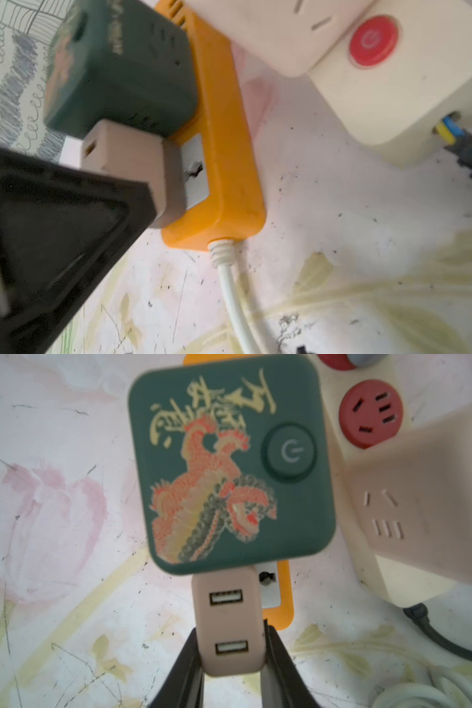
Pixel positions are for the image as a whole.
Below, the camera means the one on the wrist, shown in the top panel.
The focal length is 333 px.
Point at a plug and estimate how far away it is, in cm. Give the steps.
Position in the image: (135, 156)
Opposite edges: (93, 127), (185, 204)
Size in the image = sqrt((185 - 93)^2 + (204 - 127)^2) = 120 px
Real size: about 5.5 cm
Depth = focal length * real size / size in the image = 333 * 5.5 / 120 = 15.3 cm
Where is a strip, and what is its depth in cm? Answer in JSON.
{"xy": [222, 150], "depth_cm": 16.1}
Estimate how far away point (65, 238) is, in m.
0.112
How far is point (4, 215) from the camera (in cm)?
9.7
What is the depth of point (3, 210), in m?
0.097
